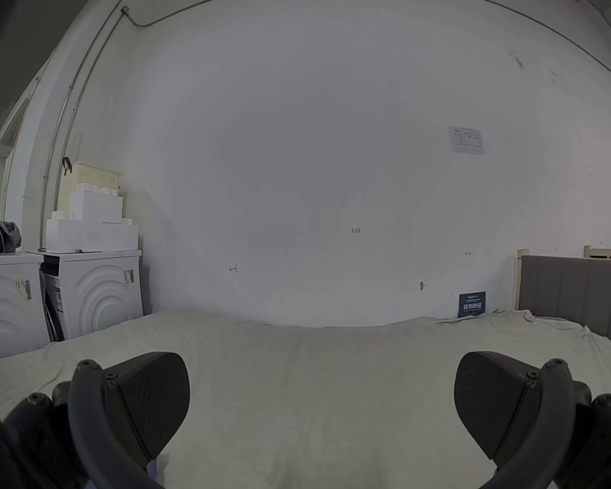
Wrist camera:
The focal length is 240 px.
Please give distance of the point at (430, 180) from the point at (499, 259). Measure in metres. Answer: 0.607 m.
So which is further, the point at (430, 180) or the point at (145, 285)? Answer: The point at (145, 285).
How far away from the viewer does the point at (347, 184) sit in metres? Answer: 1.160 m.
I want to know how far the point at (499, 259) is from the camera. Measure in metres. Answer: 1.037 m.
Can you tell me which is farther away, the point at (458, 136) or the point at (186, 332)? Answer: The point at (458, 136).
The point at (390, 299) is how far from the camera in metres? Answer: 1.127 m.
